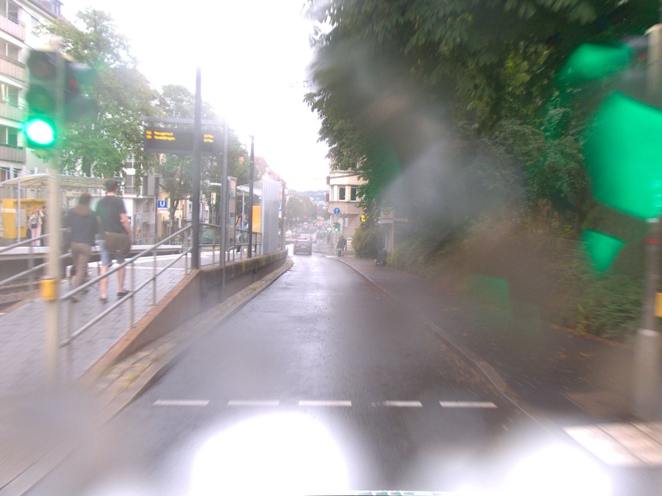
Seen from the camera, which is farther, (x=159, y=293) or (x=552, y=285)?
(x=552, y=285)

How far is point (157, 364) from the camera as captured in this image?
308 inches

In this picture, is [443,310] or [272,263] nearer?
[443,310]

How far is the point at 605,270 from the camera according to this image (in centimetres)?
1257

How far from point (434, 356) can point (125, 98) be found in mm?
45098

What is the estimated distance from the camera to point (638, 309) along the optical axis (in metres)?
9.01

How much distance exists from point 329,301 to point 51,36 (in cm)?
1212

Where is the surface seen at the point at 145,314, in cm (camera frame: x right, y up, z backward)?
(-264, -90, -959)

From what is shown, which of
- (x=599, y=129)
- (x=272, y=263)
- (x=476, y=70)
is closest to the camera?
(x=476, y=70)

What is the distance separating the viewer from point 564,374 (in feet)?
24.1

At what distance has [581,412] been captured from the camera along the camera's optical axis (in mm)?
6020

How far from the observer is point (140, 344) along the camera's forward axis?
860cm

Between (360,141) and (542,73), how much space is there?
12575 millimetres

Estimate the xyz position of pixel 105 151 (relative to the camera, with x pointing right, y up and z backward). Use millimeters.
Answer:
(-16151, 6608, -48555)

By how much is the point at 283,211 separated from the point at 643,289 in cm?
3383

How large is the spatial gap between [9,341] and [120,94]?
42.4 meters

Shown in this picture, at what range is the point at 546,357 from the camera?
27.7 ft

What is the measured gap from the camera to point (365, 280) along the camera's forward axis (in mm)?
27136

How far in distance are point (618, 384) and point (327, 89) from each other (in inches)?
300

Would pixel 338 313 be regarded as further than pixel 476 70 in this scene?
Yes

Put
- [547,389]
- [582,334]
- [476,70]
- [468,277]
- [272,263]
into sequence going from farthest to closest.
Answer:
[272,263], [468,277], [582,334], [476,70], [547,389]

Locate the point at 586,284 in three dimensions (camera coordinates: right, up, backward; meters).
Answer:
(4.74, -0.66, -12.24)

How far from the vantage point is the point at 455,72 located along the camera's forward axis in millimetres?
9709
